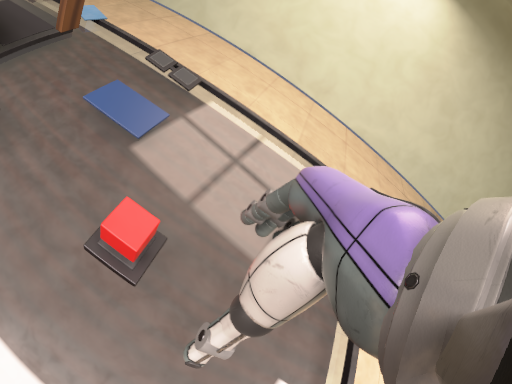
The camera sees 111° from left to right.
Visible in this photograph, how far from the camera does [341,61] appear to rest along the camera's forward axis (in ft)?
10.224

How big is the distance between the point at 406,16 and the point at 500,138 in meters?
2.359

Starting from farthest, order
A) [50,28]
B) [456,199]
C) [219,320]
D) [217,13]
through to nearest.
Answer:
[456,199]
[217,13]
[50,28]
[219,320]

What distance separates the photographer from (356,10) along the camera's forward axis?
103.22 inches

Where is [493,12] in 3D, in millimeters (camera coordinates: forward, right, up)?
(1842, 3084, 2331)

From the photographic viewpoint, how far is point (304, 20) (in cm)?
292.0

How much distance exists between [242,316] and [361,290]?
59mm

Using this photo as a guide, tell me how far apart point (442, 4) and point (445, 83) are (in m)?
1.095

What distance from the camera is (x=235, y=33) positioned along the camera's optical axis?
3293mm

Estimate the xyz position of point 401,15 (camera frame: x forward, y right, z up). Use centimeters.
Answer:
(244.9, 182.9, 221.9)

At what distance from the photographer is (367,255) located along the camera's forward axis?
63mm

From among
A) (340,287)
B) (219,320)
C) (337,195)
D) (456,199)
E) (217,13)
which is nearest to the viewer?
(340,287)

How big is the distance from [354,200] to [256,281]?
0.046 meters

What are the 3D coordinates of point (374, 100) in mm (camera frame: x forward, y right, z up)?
(3287, 1654, 1277)

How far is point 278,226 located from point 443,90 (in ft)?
12.836

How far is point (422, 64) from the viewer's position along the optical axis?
272.9cm

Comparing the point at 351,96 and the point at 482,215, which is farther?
the point at 351,96

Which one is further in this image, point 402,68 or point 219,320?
point 402,68

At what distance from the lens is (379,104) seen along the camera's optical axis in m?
3.295

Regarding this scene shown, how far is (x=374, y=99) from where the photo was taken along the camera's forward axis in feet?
10.755

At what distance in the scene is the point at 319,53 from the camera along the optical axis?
314.5 centimetres

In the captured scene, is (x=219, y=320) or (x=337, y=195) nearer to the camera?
(x=337, y=195)

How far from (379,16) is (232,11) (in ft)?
6.502
